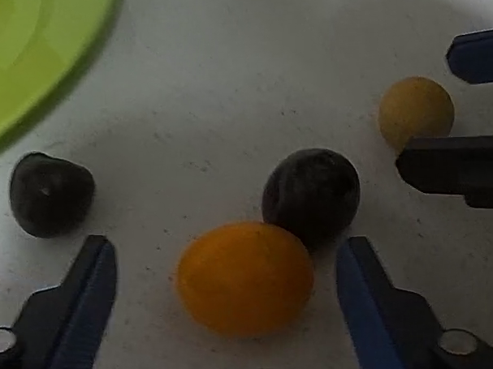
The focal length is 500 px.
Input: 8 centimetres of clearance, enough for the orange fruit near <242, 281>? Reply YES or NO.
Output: YES.
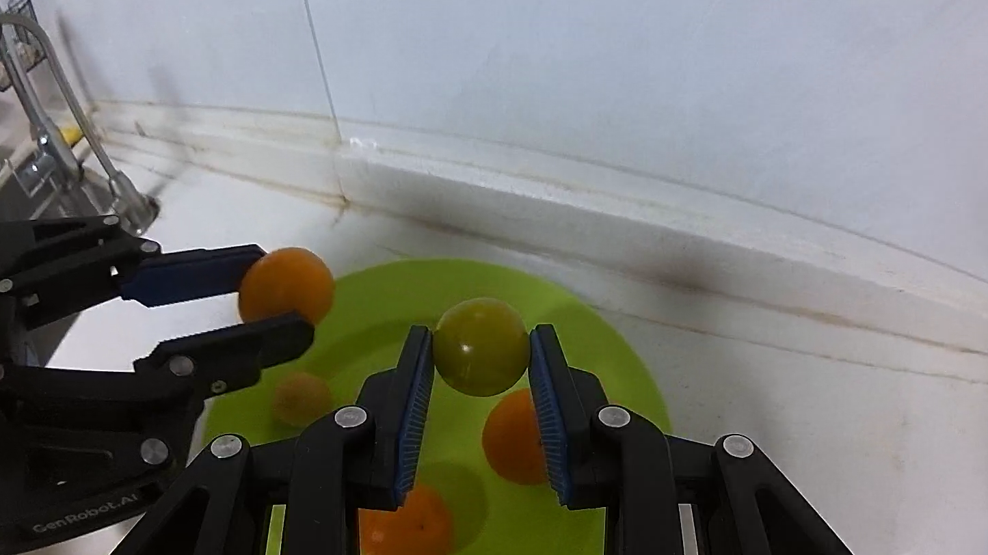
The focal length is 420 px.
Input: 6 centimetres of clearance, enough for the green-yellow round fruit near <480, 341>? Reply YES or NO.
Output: YES.
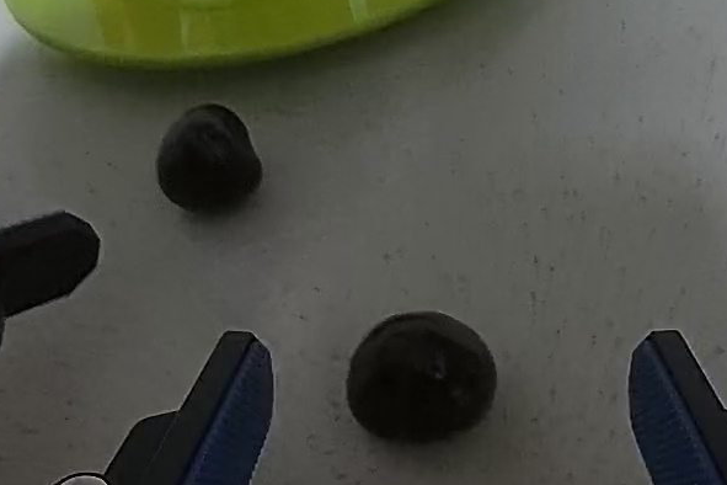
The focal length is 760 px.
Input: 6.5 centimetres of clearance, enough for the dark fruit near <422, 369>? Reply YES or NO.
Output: YES.
